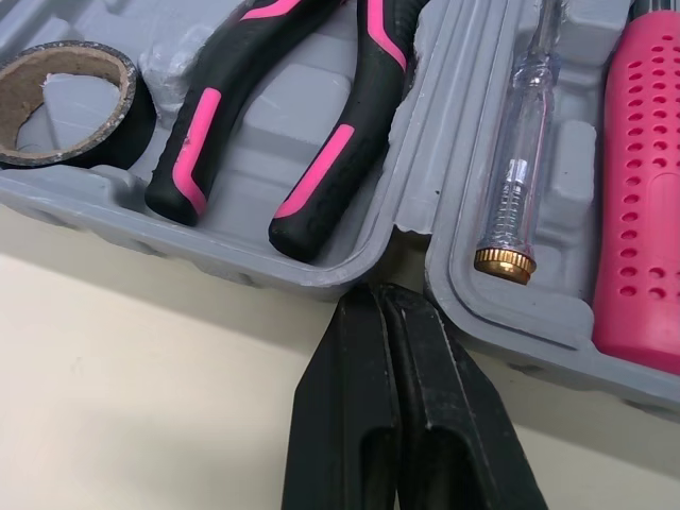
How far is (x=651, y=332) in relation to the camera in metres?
0.081

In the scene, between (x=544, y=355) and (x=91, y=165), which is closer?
(x=544, y=355)

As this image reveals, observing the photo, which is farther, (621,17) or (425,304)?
(621,17)

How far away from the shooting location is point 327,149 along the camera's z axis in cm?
9.6

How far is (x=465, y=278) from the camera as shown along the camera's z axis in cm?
8.3

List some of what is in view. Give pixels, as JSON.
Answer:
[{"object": "clear tester screwdriver", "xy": [520, 171]}]

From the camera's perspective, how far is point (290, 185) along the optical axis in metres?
0.107

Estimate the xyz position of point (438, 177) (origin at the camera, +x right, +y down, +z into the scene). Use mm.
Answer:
(21, -18, 94)

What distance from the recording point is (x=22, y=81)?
115 mm

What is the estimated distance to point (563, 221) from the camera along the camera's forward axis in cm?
10.2

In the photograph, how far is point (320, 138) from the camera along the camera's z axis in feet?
0.362

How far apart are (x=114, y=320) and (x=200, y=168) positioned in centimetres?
4.3

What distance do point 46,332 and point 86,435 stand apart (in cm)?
2.8

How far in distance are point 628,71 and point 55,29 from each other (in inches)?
6.44

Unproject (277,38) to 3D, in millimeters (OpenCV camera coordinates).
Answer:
(-19, -61, 117)

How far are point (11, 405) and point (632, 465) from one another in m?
0.140

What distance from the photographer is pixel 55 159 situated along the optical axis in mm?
98

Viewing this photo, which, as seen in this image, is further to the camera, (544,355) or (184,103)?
(184,103)
